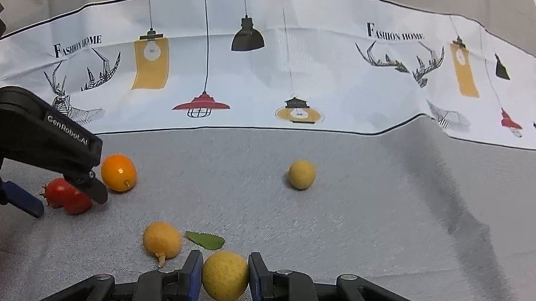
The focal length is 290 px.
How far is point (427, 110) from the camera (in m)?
0.322
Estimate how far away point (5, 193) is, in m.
0.208
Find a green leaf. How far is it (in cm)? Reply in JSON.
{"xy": [205, 240], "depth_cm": 22.8}
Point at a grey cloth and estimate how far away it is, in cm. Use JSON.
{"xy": [366, 210], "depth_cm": 24.3}
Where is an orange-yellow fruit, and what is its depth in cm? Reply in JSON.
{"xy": [162, 239], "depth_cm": 20.8}
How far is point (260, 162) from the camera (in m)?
0.305
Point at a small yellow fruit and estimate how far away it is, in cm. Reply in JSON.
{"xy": [301, 174], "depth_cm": 26.5}
